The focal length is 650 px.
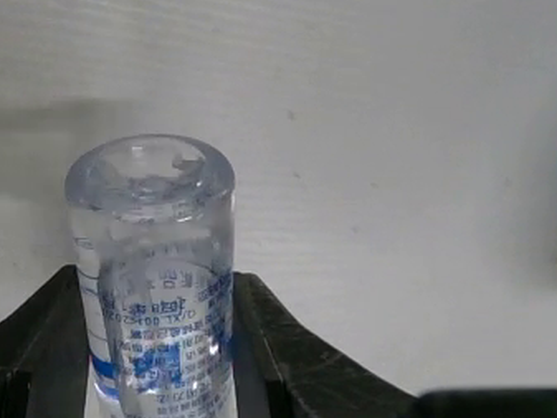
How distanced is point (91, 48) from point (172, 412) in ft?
0.262

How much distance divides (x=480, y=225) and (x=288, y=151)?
3.83 inches

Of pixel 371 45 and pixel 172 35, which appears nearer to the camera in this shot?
pixel 172 35

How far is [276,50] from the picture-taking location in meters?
0.157

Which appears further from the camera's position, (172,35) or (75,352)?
(172,35)

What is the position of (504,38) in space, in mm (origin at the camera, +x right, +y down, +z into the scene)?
(62, -47, 190)

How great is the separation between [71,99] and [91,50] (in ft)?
0.041

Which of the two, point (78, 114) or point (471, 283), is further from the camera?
point (471, 283)

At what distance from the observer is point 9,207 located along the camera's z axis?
0.489 feet

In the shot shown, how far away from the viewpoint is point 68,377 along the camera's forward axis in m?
0.107

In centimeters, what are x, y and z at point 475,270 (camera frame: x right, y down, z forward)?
(7.5, 2.4, 26.3)

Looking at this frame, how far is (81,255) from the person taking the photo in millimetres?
121

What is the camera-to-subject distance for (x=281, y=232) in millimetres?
199

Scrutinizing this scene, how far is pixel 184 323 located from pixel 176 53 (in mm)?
61

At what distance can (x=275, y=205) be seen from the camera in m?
0.190

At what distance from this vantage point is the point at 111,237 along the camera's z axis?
11.2 centimetres

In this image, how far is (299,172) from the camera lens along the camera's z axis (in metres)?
0.186
